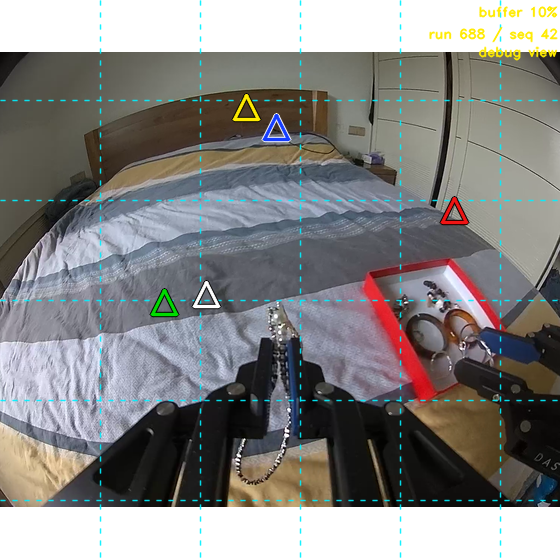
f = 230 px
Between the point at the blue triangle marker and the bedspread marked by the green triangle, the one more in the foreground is the bedspread marked by the green triangle.
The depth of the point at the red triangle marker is 111.5cm.
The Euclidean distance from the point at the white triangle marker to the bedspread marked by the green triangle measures 7.4cm.
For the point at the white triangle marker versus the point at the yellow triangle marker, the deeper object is the point at the yellow triangle marker.
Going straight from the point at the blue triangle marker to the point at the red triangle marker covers 136.8cm.
